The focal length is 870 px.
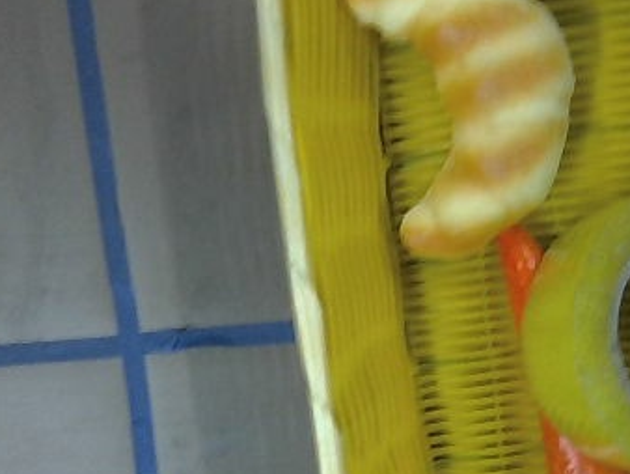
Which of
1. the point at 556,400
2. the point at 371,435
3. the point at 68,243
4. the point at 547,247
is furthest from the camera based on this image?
the point at 68,243

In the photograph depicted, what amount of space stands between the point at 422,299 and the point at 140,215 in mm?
123

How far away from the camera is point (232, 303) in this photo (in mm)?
374

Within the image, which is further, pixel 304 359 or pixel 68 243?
pixel 68 243

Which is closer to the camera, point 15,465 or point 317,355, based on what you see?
point 317,355

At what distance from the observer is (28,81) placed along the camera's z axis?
372 millimetres

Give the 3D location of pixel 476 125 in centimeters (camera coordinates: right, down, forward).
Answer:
(5.8, -4.0, 31.4)

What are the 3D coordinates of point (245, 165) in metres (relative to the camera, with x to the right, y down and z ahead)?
(-0.028, -0.029, 0.366)

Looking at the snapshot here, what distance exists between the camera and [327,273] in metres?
0.31

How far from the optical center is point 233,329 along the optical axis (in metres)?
0.38

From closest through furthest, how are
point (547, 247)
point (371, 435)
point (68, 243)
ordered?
point (371, 435)
point (547, 247)
point (68, 243)

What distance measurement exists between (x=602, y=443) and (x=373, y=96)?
0.16 m

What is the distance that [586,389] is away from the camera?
0.917ft

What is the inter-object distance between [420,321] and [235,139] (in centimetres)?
10.7

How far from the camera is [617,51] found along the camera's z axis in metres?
0.34

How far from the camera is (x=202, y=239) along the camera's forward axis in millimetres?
372

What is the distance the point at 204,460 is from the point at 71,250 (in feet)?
0.35

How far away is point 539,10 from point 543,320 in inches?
4.40

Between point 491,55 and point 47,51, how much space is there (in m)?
0.18

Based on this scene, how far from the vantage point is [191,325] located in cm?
37.7

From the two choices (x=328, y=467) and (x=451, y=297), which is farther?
(x=451, y=297)

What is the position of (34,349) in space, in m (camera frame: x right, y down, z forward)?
(-0.121, 0.049, 0.386)

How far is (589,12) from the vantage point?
0.34 meters
